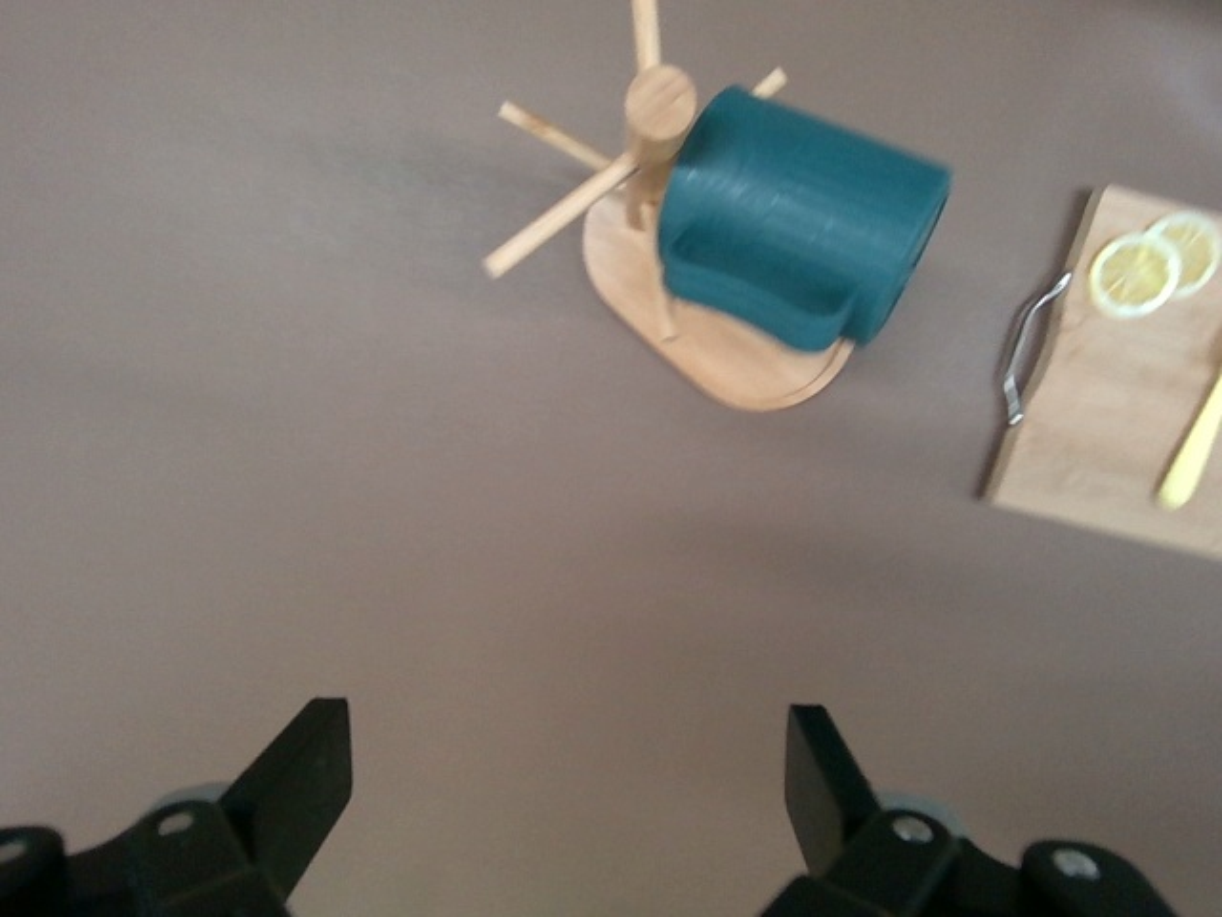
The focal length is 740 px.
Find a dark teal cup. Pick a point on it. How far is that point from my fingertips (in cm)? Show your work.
Where the fingertips would meet: at (570, 746), depth ≈ 16.4 cm
Dark teal cup: at (795, 224), depth ≈ 27.5 cm
Forward = object depth − fingertip depth = 27.5 − 16.4 = 11.1 cm
Right of the fingertips ≈ 7.7 cm
Down from the fingertips ≈ -15.2 cm
Straight-line distance = √(forward² + right² + down²) = √(11.1² + 7.7² + (-15.2)²) = 20.3 cm
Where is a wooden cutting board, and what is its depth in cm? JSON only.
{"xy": [1117, 390], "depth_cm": 54.7}
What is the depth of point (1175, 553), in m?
0.588
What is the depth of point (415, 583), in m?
0.591
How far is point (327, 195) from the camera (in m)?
0.533
